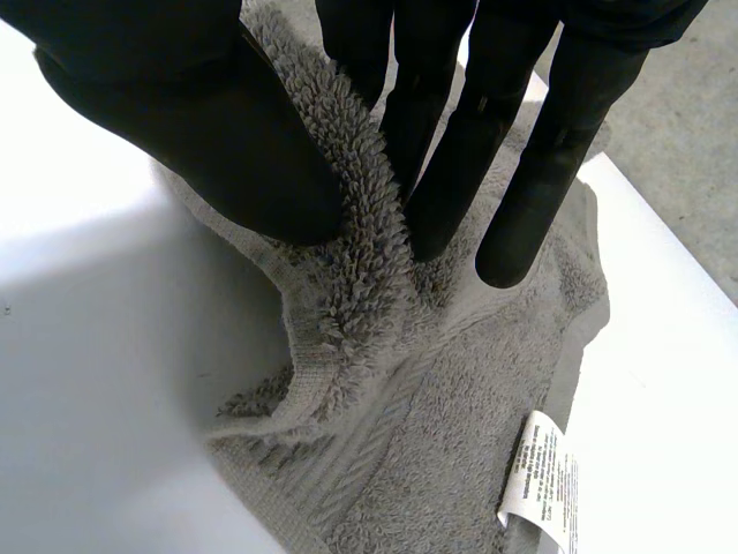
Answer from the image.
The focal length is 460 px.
Operator: Which object lies further away from the lens, point (680, 382) or point (195, 399)?
Robot: point (680, 382)
Operator: Who's farther from the camera here, point (601, 299) or point (190, 330)?
Robot: point (601, 299)
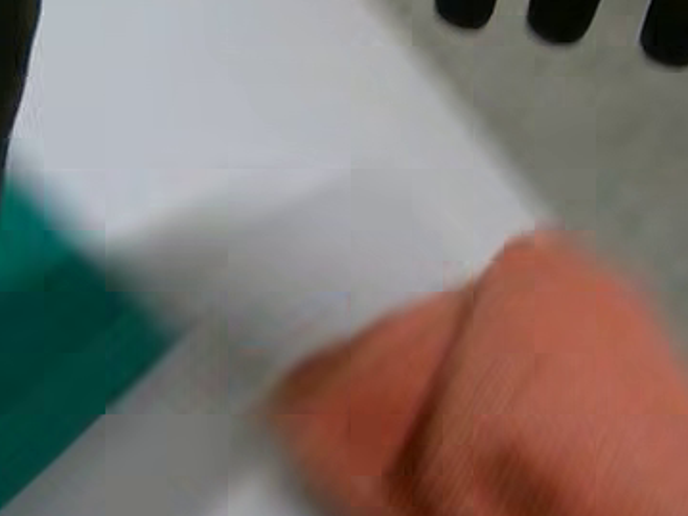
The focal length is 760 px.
Operator: Which object lies further away from the lens, point (240, 43) or point (156, 328)?
Robot: point (240, 43)
Operator: Who's farther from the camera here, point (29, 89) or point (549, 210)?
Robot: point (549, 210)
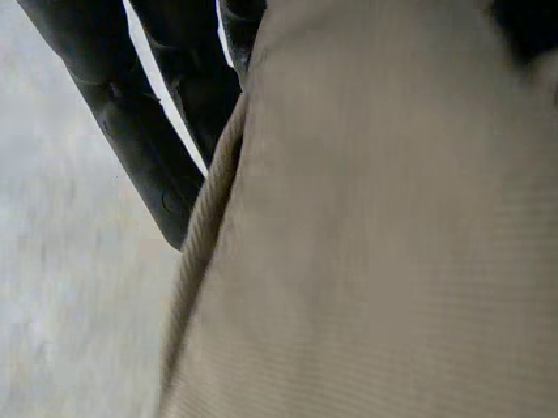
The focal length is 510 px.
Operator: Which object lies further away from the lens, point (133, 336) or point (71, 188)?
Robot: point (71, 188)
Operator: Who's farther from the camera here, point (64, 229) or point (60, 92)?
Robot: point (60, 92)
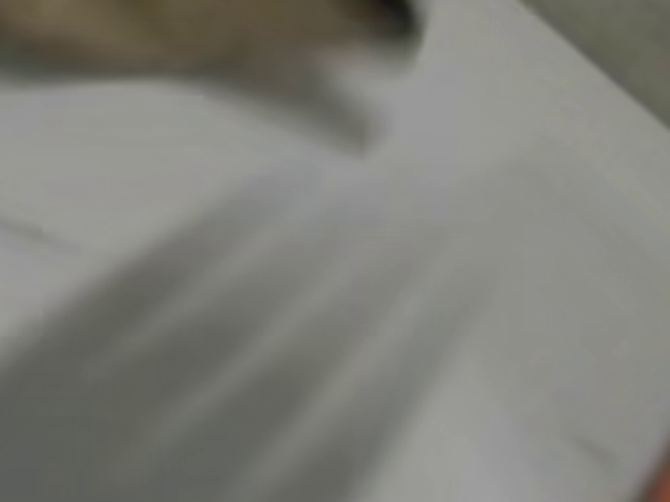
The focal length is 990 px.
Operator: Which object lies further away from the lens, point (520, 53) or point (302, 493)?
Robot: point (520, 53)
Operator: Who's farther from the camera here, point (169, 264) or point (500, 259)?
Robot: point (500, 259)
